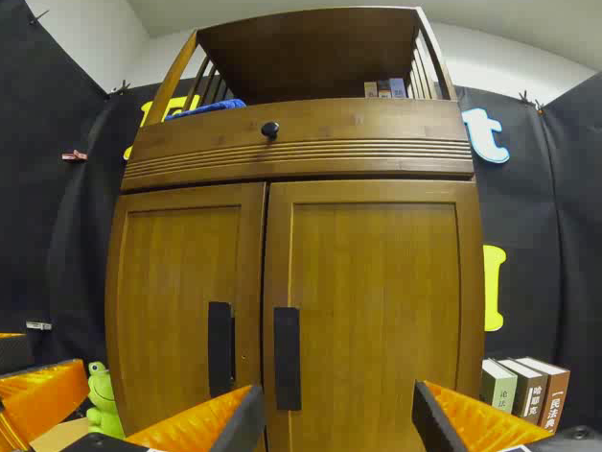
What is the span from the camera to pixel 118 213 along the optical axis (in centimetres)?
46.1

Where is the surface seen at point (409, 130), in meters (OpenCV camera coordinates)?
(0.156, -0.164, 0.414)

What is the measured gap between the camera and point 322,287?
37.3 cm

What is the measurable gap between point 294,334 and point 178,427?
9.79 inches

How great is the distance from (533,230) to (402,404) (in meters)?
0.99

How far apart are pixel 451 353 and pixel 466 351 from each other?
0.02m

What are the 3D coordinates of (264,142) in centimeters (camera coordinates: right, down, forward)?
(-5.8, -14.4, 45.2)

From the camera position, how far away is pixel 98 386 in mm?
458

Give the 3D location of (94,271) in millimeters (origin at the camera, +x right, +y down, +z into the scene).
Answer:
(-770, 167, 938)

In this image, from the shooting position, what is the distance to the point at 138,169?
485 mm

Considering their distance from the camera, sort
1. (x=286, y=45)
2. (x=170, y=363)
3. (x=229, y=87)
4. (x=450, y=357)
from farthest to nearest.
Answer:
1. (x=229, y=87)
2. (x=286, y=45)
3. (x=170, y=363)
4. (x=450, y=357)

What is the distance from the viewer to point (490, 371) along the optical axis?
41.4 cm

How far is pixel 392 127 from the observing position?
42.1 cm

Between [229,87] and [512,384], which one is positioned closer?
[512,384]

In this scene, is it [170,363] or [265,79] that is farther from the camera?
[265,79]

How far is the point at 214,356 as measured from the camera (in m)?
0.34

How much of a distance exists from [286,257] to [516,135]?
1253 millimetres

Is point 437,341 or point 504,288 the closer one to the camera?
point 437,341

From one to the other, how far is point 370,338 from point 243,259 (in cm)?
20.0

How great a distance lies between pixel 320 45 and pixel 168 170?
0.63 metres

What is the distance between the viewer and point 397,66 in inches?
31.26

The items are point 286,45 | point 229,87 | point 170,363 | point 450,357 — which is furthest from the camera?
point 229,87

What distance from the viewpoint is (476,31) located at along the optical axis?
1.80 m
